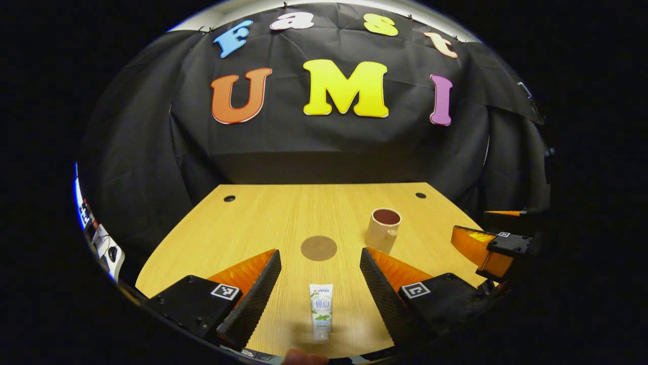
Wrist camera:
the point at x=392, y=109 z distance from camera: 542 mm
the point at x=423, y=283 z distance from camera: 64 mm
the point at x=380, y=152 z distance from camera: 633 mm
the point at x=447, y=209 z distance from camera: 472 mm
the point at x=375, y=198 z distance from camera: 564 mm
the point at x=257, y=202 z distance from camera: 520 mm
